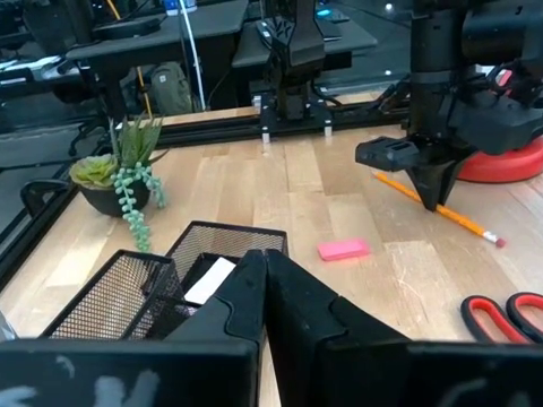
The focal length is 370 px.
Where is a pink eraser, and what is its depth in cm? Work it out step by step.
Location: (335, 250)
Edge pixels: (319, 252), (368, 246)
Size in the image = √((368 − 319)² + (252 − 246)²) = 49 px
Actual size ≈ 5.0 cm
Depth = focal length × actual size ÷ size in the image = 370 × 5.0 ÷ 49 = 37.8 cm
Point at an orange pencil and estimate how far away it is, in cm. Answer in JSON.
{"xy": [444, 210], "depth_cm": 40.7}
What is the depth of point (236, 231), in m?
0.368
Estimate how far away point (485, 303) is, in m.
0.297
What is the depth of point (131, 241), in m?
0.461
